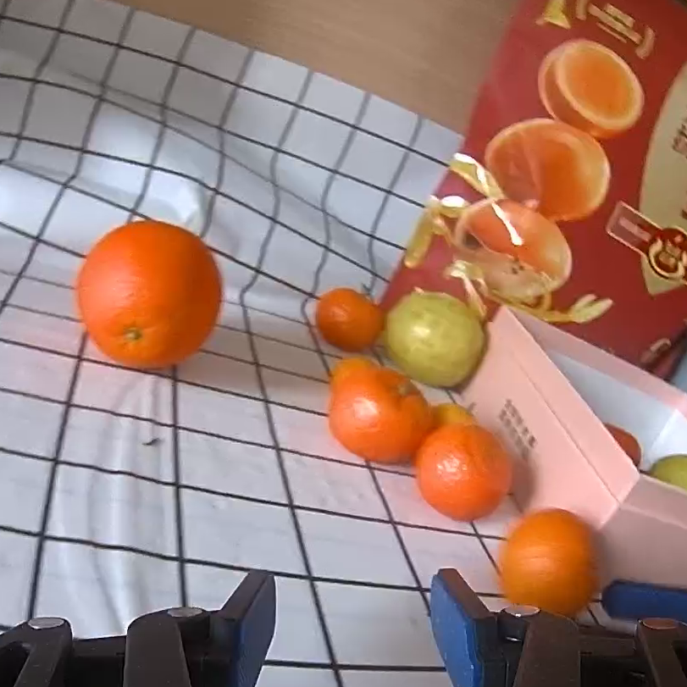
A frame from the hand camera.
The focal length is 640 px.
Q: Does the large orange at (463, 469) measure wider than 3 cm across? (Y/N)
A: Y.
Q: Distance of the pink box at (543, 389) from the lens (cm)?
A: I'd estimate 35.3 cm.
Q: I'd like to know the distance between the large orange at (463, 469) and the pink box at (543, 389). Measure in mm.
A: My estimate is 102 mm.
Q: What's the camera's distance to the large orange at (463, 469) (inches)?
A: Estimated at 11.1 in.
